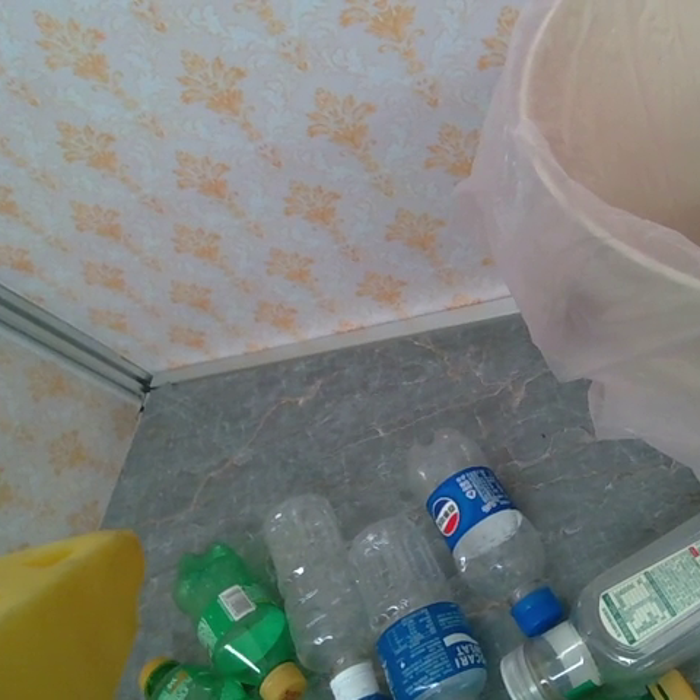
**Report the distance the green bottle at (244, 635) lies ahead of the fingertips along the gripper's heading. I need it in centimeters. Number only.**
22.4

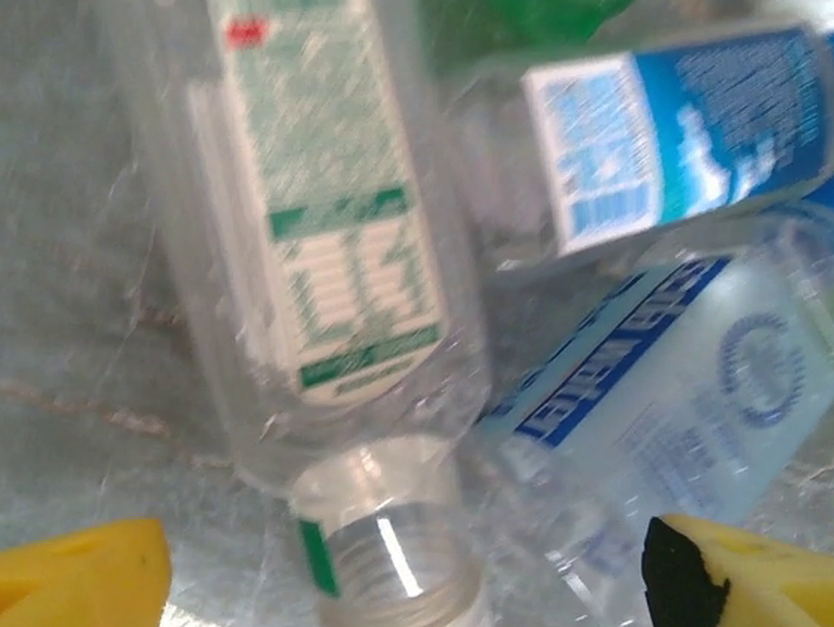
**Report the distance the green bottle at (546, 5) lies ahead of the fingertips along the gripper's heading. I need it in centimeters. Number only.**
9.6

